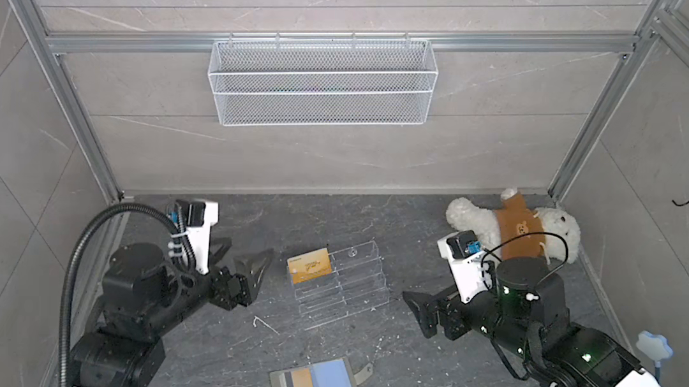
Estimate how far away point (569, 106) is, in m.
1.068
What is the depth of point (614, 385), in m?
0.480
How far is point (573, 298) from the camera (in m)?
1.033
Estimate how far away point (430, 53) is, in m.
0.898
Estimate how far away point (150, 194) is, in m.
1.262
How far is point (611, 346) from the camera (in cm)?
51.0
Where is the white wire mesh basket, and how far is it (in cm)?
(269, 88), 90.0 cm
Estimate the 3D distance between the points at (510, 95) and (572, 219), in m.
0.322
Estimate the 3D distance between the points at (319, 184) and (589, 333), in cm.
83.8
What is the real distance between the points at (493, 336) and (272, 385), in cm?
45.0
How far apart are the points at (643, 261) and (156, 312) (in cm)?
97.8
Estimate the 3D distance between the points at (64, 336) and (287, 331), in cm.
56.6
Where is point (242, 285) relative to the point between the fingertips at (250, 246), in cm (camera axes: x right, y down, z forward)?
0.1, 4.7, -8.7
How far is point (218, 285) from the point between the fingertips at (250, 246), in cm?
10.7
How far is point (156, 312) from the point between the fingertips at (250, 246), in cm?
18.3
